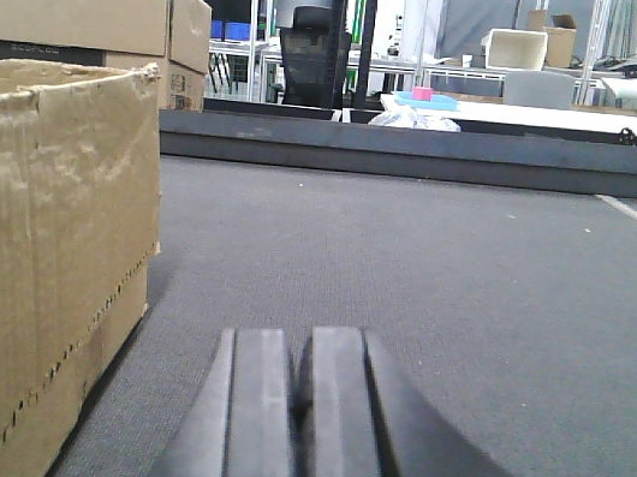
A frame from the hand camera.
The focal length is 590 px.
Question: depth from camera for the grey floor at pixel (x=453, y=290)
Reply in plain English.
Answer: Maybe 58.2 centimetres.

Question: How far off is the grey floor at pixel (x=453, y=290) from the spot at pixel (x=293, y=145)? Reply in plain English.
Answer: Around 81.6 centimetres.

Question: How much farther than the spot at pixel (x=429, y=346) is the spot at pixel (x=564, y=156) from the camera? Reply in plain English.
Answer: Around 66.7 centimetres, I think.

